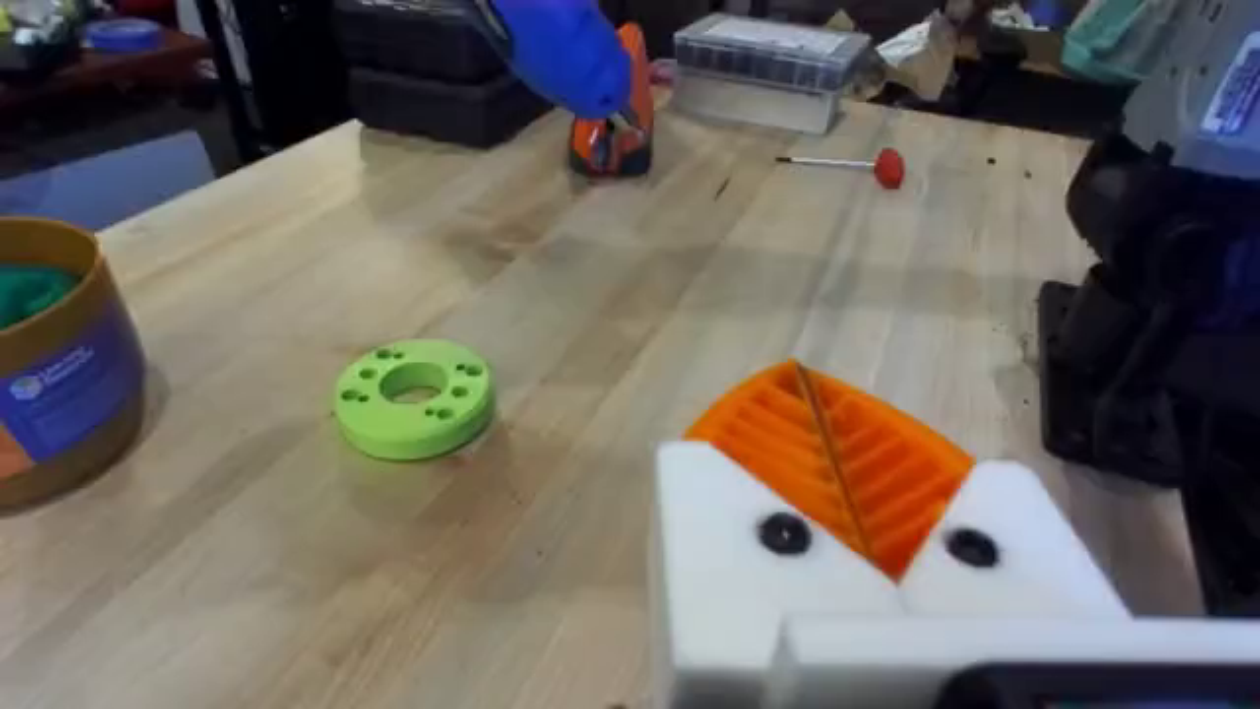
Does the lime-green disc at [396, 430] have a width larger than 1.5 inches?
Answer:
Yep.
